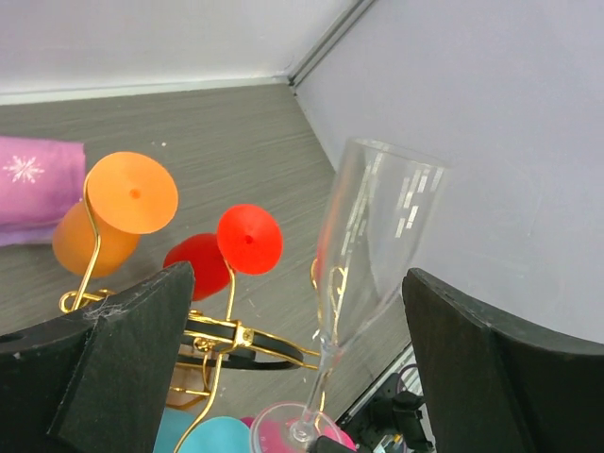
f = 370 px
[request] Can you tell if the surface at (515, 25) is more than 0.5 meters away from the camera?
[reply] Yes.
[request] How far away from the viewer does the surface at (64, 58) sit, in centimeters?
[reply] 55.4 centimeters.
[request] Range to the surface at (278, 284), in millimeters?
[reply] 711 millimeters.
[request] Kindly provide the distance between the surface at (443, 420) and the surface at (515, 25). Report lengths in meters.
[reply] 0.738 meters.
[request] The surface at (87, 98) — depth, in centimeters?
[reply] 61.8 centimeters.
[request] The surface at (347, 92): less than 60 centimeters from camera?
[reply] No.
